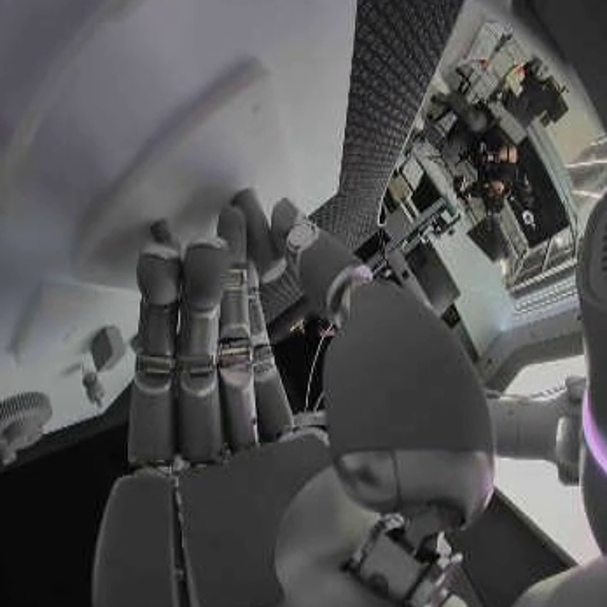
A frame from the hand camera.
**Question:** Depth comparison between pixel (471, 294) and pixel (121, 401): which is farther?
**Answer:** pixel (471, 294)

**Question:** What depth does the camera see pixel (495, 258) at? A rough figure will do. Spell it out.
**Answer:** ninety-four inches

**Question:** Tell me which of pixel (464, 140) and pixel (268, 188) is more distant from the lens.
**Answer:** pixel (464, 140)

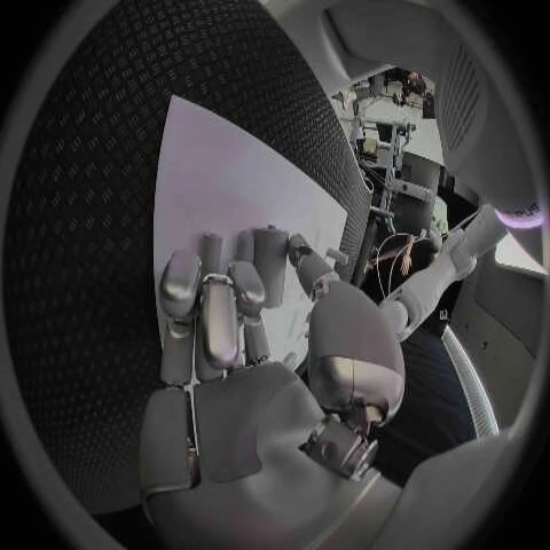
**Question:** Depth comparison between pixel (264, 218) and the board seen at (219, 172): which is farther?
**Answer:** pixel (264, 218)

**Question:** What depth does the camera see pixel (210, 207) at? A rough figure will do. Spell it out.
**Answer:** four inches

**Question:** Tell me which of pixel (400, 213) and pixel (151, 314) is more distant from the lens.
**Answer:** pixel (400, 213)

